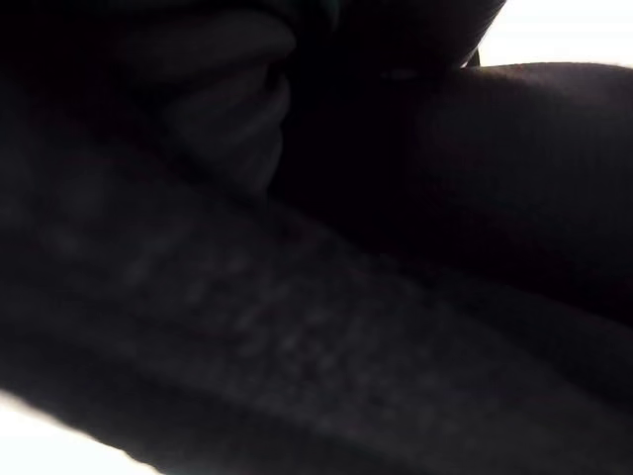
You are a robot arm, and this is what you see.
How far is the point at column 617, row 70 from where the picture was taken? In this image, the depth of the point at column 617, row 70 is roughly 0.069 m.
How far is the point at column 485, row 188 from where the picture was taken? In this image, the depth of the point at column 485, row 188 is roughly 0.070 m.
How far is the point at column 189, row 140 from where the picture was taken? In this image, the depth of the point at column 189, row 140 is roughly 0.053 m.
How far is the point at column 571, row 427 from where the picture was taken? In this image, the depth of the point at column 571, row 427 is roughly 0.048 m.
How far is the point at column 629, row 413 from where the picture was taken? In this image, the depth of the point at column 629, row 413 is roughly 0.052 m.
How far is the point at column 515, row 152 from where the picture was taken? In this image, the depth of the point at column 515, row 152 is roughly 0.070 m.
